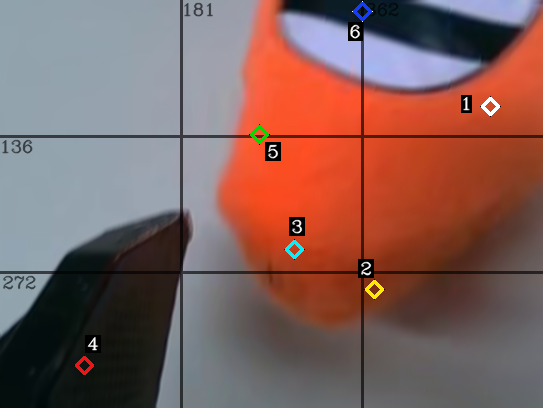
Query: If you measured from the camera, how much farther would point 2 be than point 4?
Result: ~2.3 cm
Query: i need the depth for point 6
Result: ~9.4 cm
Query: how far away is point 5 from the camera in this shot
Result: ~9.9 cm
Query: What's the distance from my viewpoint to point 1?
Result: ~8.7 cm
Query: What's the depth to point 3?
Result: ~9.2 cm
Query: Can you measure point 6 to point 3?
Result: ~3.9 cm
